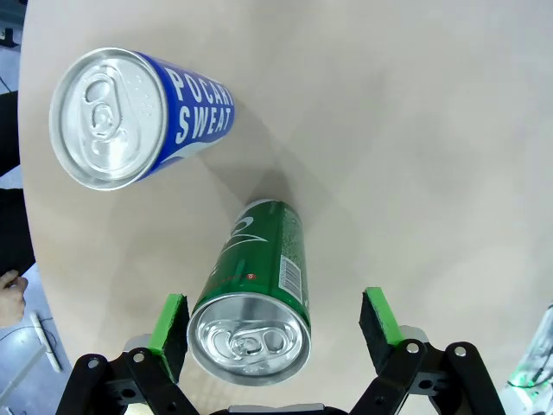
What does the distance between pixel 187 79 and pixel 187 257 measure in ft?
0.549

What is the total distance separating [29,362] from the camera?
1329 mm

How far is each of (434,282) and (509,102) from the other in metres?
0.173

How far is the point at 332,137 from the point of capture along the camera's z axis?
0.219 meters

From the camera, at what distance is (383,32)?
7.57 inches

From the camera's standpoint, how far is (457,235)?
23.8 cm

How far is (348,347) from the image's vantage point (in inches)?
10.98

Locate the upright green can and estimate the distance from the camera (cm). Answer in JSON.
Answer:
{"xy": [258, 258], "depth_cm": 13.8}

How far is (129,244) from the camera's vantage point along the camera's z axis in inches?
10.01

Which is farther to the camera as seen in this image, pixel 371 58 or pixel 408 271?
pixel 408 271

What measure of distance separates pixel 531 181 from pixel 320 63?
0.718 feet

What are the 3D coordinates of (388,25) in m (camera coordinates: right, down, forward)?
(0.083, -0.137, 0.190)

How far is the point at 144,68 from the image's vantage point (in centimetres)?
9.2

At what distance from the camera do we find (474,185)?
224mm

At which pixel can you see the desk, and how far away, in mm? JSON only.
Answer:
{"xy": [416, 130], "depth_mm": 214}

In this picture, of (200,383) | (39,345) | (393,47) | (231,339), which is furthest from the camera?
(39,345)

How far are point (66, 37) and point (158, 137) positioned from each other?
0.706 feet

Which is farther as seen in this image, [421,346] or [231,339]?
[231,339]

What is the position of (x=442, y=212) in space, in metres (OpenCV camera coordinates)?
(0.138, -0.001, 0.233)
